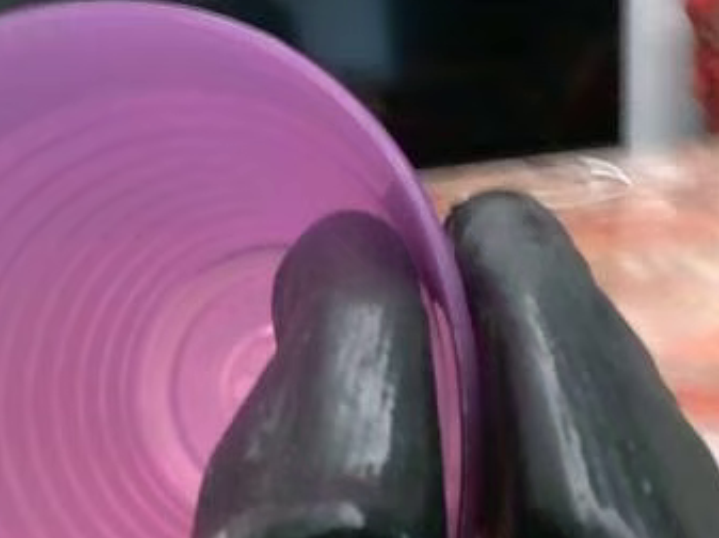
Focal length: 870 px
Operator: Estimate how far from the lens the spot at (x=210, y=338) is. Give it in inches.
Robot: About 5.6 inches
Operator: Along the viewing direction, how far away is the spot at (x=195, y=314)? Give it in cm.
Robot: About 14.2 centimeters
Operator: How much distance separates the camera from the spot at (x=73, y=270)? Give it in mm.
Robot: About 132 millimeters
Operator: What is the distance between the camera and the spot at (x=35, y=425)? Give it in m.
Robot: About 0.129 meters
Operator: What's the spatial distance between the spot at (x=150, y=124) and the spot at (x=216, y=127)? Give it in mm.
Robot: About 9 millimeters
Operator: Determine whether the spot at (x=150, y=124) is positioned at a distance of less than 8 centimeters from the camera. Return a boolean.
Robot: False
